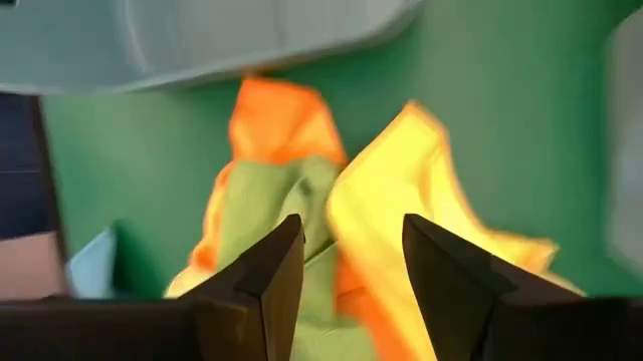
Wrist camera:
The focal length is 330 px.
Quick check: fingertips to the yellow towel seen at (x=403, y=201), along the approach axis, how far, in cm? 10.1 cm.
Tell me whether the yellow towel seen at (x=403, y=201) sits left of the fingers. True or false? False.
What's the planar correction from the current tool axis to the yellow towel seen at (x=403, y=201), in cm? 4.4 cm to the right / 3.2 cm down.
